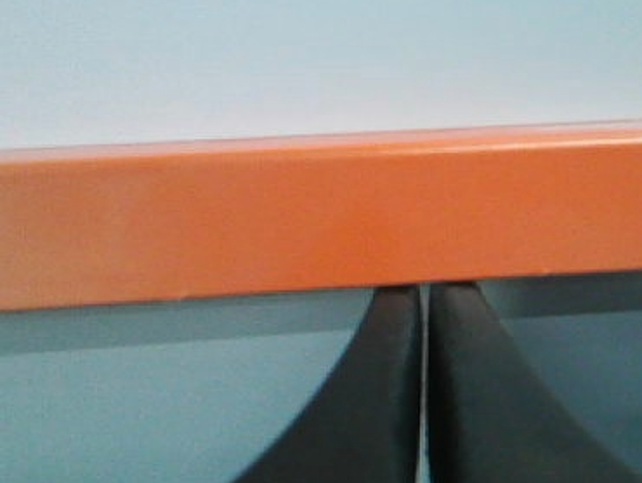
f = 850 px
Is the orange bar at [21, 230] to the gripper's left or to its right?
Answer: Left.
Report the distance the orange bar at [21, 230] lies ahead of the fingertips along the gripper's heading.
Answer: 2.5cm.
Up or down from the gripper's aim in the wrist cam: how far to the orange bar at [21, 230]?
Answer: 0.3cm up.
